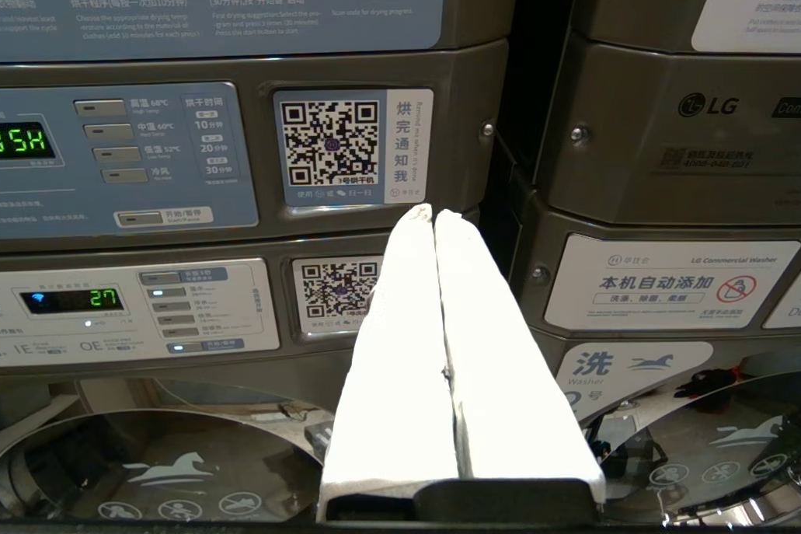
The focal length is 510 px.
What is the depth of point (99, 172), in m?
0.323
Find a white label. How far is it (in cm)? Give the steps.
Location: (632, 284)
Edges: (556, 281), (771, 288)
Span in pixels = √((771 - 556)² + (288 - 281)²) = 215 px
Real span ≈ 19.3 cm
Distance from the camera = focal length · real span / span in pixels = 510 · 19.3 / 215 = 45.8 cm
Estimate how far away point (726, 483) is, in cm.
73.0
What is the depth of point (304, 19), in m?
0.282
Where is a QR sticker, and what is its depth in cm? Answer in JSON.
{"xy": [336, 280], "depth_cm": 41.5}
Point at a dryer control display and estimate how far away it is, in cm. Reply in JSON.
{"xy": [94, 315], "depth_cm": 40.6}
